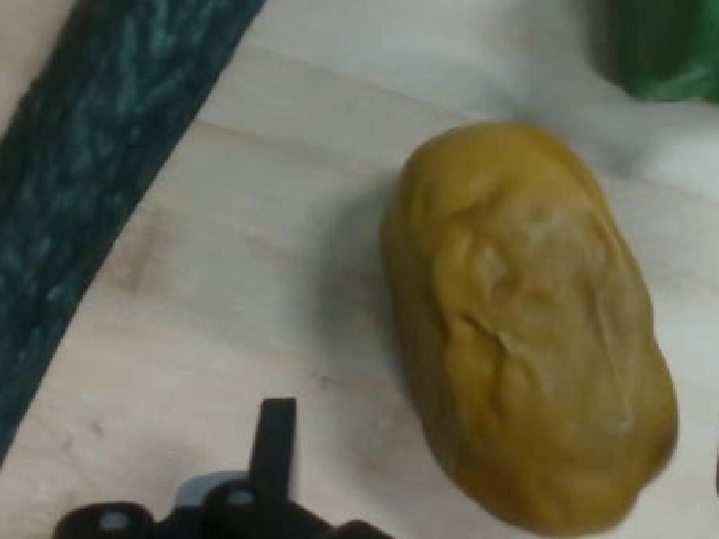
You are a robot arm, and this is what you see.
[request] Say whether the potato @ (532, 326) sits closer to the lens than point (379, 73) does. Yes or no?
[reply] Yes.
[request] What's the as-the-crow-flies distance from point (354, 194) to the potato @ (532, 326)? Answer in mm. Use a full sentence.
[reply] The potato @ (532, 326) lies at a distance from point (354, 194) of about 70 millimeters.
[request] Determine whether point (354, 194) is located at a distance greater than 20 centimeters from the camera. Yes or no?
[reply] Yes.
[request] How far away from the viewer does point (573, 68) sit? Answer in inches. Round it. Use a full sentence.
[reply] Seen from the camera, point (573, 68) lies at a depth of 10 inches.
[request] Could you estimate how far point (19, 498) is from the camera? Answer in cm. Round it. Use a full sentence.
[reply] Measured from the camera, point (19, 498) is 23 centimeters away.
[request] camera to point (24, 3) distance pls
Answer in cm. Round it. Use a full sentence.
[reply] Measured from the camera, point (24, 3) is 24 centimeters away.
